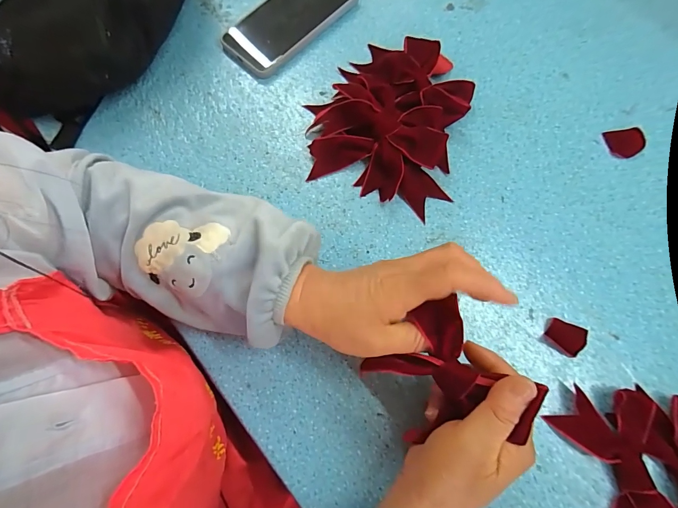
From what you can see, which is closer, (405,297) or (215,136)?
(405,297)

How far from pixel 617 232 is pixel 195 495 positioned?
0.44 meters

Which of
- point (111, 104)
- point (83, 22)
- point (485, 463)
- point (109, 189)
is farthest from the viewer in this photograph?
point (111, 104)

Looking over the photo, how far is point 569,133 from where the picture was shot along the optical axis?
14.89 inches

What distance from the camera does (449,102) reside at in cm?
36.1

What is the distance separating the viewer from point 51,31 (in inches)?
12.86

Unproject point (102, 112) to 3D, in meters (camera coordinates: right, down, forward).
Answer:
(-0.259, -0.155, 0.387)

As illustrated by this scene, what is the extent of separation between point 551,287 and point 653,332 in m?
0.10

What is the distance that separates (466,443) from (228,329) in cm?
19.7

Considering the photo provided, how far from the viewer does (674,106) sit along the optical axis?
0.39 metres

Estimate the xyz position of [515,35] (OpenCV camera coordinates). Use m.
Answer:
(0.209, -0.259, 0.418)

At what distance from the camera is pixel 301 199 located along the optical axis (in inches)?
14.13

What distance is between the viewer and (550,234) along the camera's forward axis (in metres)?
0.35

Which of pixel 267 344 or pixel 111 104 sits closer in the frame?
pixel 267 344

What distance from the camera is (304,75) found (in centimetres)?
40.1

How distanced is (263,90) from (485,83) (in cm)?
25.0

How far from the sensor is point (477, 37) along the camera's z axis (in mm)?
415

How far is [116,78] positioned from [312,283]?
11.51 inches

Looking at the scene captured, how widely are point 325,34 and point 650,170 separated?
0.39 metres

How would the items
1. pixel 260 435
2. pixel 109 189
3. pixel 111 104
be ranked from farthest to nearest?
pixel 111 104
pixel 260 435
pixel 109 189

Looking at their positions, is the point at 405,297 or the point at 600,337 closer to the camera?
the point at 405,297

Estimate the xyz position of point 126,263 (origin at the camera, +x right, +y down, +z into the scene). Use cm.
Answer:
(-15.9, 0.7, 26.3)

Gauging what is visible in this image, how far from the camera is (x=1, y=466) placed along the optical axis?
16.1 cm
